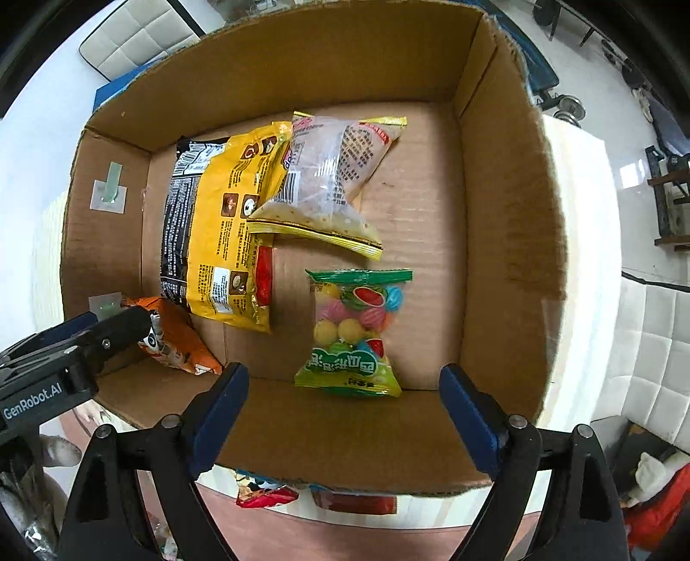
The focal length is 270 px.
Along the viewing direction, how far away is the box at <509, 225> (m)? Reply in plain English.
The image puts the box at <509, 225> at a depth of 0.117 meters.
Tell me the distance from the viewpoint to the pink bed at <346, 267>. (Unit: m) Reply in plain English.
The camera can't see the pink bed from here.
